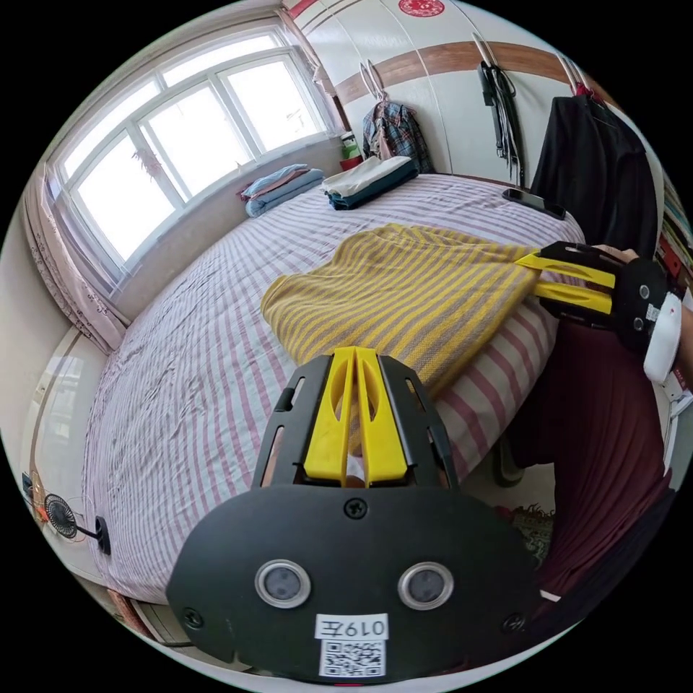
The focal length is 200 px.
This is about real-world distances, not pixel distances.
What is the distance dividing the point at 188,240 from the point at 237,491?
2.223m

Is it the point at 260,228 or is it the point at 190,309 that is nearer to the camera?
the point at 190,309

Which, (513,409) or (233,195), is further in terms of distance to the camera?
(233,195)

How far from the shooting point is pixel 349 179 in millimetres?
714

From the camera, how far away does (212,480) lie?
0.805ft

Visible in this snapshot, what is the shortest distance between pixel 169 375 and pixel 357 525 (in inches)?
29.26

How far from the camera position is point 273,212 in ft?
3.748

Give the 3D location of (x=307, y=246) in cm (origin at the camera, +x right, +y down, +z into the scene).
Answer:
(-13.5, -33.0, 59.4)

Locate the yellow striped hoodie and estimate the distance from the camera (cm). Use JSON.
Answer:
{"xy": [404, 289], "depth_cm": 24.6}

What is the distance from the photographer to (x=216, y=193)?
1335 mm

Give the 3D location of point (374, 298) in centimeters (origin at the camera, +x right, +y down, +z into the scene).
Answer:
(3.3, -6.7, 25.9)

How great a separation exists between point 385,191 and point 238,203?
5.471 feet

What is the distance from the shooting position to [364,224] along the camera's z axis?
545mm

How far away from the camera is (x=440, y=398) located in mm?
207

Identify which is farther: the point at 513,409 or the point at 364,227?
the point at 364,227

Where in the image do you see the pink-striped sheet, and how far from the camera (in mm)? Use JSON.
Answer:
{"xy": [188, 375], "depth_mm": 441}

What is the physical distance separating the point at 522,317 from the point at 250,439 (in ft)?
1.431

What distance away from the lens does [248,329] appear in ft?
1.412

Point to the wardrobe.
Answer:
(463, 108)

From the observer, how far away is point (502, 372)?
0.668 feet
